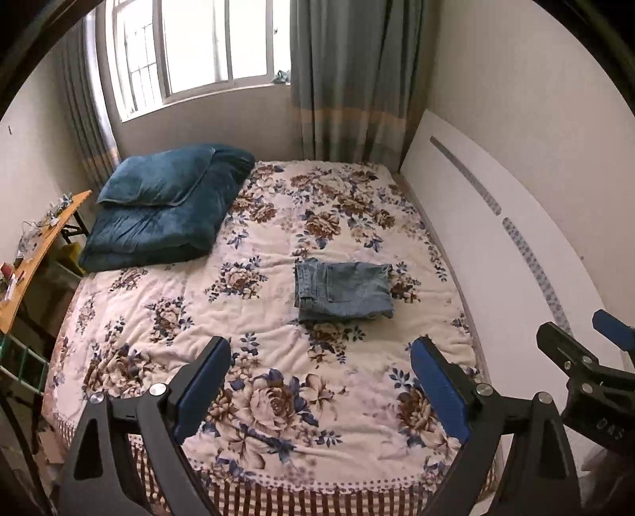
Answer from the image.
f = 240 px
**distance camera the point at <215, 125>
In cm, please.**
145.6 centimeters.

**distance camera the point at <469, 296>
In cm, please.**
87.8 centimeters.

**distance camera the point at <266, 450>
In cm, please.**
52.9 centimeters.

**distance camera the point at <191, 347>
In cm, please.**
71.5 centimeters.

